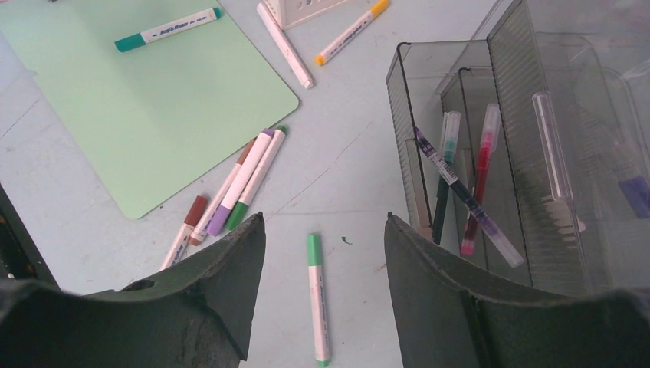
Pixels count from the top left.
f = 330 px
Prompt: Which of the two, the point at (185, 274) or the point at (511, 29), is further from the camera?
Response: point at (511, 29)

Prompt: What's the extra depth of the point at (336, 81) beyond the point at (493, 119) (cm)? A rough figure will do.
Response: 8

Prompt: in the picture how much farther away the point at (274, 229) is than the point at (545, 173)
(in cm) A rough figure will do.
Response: 12

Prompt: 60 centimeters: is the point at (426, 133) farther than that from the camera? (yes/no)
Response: no

